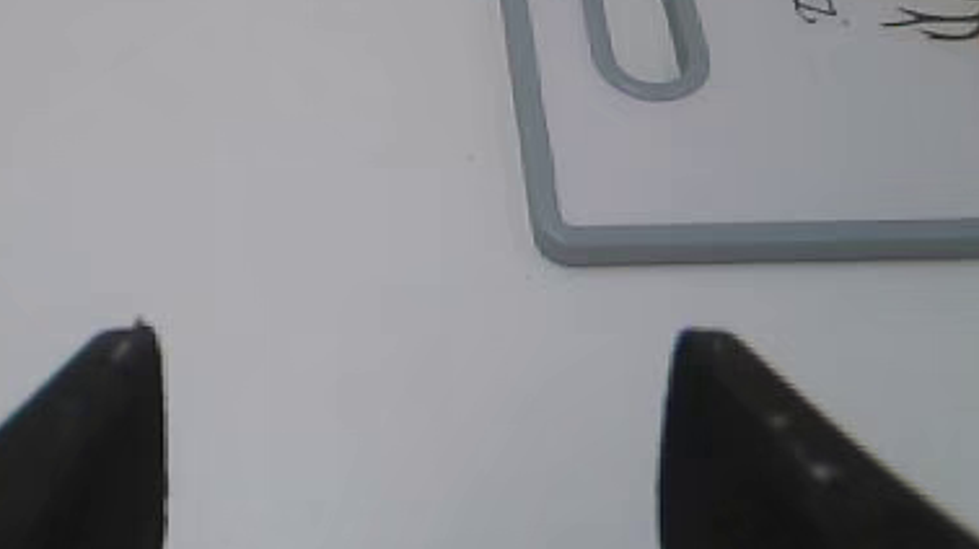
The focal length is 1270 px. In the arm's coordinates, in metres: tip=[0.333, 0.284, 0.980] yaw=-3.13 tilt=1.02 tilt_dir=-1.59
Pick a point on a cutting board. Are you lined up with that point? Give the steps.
Cutting board: at (757, 73)
Going straight down, the gripper lands: below the image
Offset right in the image ≈ 0.132 m
Offset up in the image ≈ 0.221 m
Image right, in the arm's axes = (cos(yaw), sin(yaw)) = (cos(-3.13), sin(-3.13)) = (-1.000, -0.012)
Image up, in the arm's axes = (-sin(yaw), cos(yaw)) = (0.012, -1.000)
Move = offset right × image right + offset up × image up = 0.132 × (-1.000, -0.012) + 0.221 × (0.012, -1.000) = (-0.129, -0.223) m
Target = tip + move = (0.333, 0.284) + (-0.129, -0.223) = (0.204, 0.061) m
Distance to move = √((-0.129)² + (-0.223)²) = 0.258 m
Lined up (within 0.02 m)? 0.258 ≥ 0.02, so no
